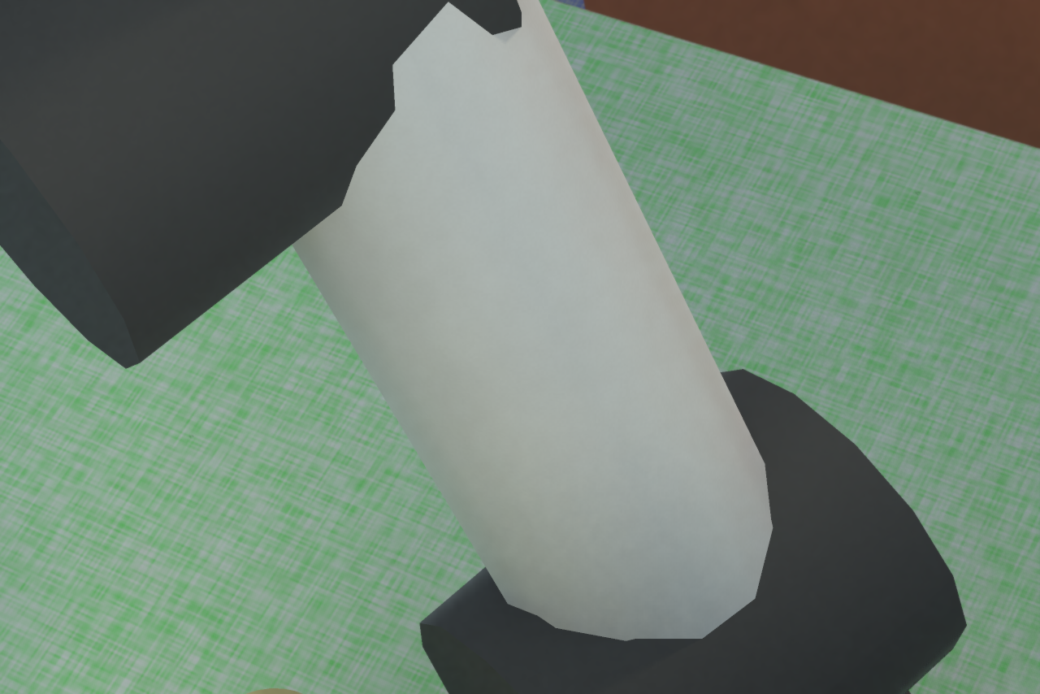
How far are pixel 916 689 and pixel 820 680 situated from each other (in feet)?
0.530

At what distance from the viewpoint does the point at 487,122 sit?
463mm

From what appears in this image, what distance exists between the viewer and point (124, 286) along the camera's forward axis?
1.420 ft

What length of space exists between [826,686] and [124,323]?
0.199 meters

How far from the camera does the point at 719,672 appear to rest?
537 mm

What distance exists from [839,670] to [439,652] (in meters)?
0.098

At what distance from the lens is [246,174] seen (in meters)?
0.438

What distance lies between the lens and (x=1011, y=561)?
0.718 meters

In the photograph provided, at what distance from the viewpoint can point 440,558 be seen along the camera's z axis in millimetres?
749

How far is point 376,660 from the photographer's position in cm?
73.3

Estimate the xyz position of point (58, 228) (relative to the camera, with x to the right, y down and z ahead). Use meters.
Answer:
(-0.083, -0.021, 0.428)

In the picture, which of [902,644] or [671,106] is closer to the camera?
[902,644]

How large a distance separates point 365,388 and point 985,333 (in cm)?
20.3

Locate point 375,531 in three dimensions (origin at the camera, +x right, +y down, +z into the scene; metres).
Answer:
(-0.046, 0.059, 0.759)

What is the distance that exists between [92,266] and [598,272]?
113 millimetres

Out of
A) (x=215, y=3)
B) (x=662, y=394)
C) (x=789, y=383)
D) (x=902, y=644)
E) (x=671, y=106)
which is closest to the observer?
(x=215, y=3)

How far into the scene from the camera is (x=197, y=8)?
0.426 metres

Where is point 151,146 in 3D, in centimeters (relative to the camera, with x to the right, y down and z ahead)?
(-6.6, -3.6, 42.6)

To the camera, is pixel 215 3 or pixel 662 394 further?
pixel 662 394

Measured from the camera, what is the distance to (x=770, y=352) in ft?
2.535

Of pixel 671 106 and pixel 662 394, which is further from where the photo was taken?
pixel 671 106

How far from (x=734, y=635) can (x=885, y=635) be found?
39mm

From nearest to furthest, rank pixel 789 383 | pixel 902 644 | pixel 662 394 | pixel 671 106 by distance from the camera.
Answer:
pixel 662 394 < pixel 902 644 < pixel 789 383 < pixel 671 106
